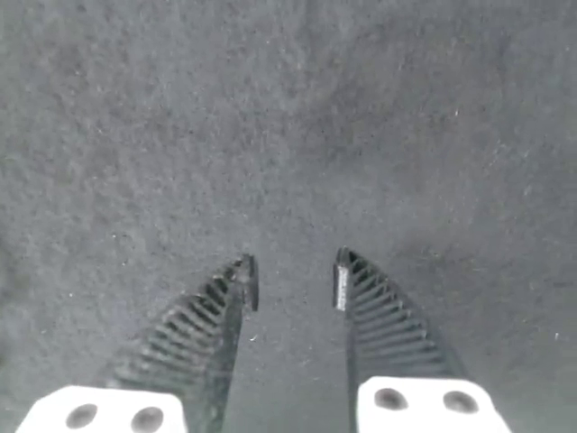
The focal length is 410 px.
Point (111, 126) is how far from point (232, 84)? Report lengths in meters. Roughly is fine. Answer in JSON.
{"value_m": 0.05}
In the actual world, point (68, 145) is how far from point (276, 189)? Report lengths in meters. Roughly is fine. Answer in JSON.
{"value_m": 0.08}
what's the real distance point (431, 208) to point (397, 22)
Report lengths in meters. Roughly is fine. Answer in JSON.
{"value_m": 0.07}
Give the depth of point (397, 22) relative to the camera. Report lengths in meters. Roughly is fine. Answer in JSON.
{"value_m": 0.13}
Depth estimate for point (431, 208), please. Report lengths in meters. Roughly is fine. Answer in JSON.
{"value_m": 0.16}
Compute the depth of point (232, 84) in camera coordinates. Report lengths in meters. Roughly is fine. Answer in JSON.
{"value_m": 0.14}
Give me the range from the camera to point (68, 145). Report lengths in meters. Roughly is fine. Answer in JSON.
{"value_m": 0.15}
